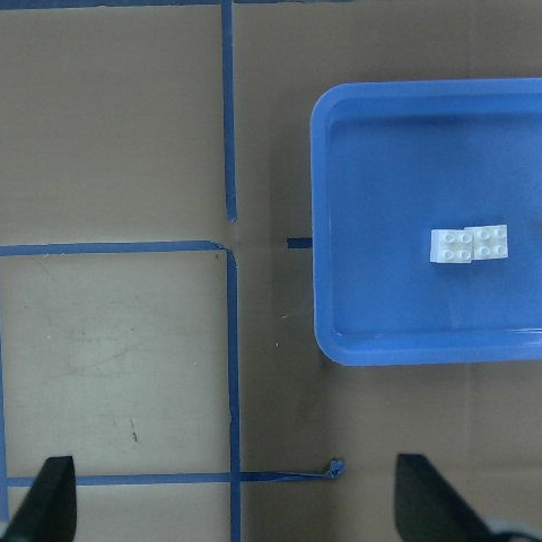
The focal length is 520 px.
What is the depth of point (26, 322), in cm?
53.2
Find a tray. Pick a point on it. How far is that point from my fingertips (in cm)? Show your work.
Where the fingertips would meet: at (237, 460), depth ≈ 16.0 cm
Tray: at (398, 169), depth ≈ 52.0 cm
Forward = object depth − fingertip depth = 52.0 − 16.0 = 36.0 cm
Right of the fingertips ≈ 18.7 cm
Down from the fingertips ≈ -16.0 cm
Distance = √(forward² + right² + down²) = √(36.0² + 18.7² + (-16.0)²) = 43.6 cm
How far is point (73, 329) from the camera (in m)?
0.53
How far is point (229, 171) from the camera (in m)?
0.52
